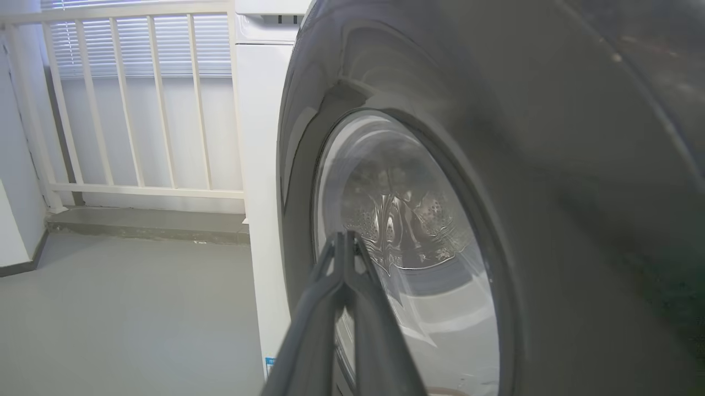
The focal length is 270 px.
Q1. Give the depth of the spot at pixel column 60, row 303 relative to the camera.
1: 163.6 centimetres 2: 79.9 centimetres
A1. 2

Q2. Compute the norm of the vector from the spot at pixel column 178, row 95 to the spot at pixel column 92, row 147.
1: 49.8 centimetres 2: 34.2 centimetres
A2. 1

Q3. Depth difference? the spot at pixel column 224, row 205 vs. the spot at pixel column 148, row 340.
1: 36.4 centimetres 2: 103.5 centimetres 3: 61.4 centimetres
A3. 3

Q4. Which of the spot at pixel column 188, row 20 and the spot at pixel column 92, row 147 is the camera farther from?
1: the spot at pixel column 92, row 147 2: the spot at pixel column 188, row 20
A4. 1

Q5. Find the depth of the spot at pixel column 178, row 95.
1: 111.2 centimetres 2: 462.7 centimetres 3: 943.8 centimetres 4: 226.8 centimetres
A5. 1

Q6. At what distance from the camera does the spot at pixel column 196, row 247 appear?
1: 14.9 centimetres 2: 115.2 centimetres 3: 29.4 centimetres 4: 58.2 centimetres
A6. 2

Q7. If you stretched a string from the spot at pixel column 196, row 247 straight to the spot at pixel column 148, row 340, how long would it be?
1: 49.5 centimetres 2: 96.8 centimetres
A7. 1

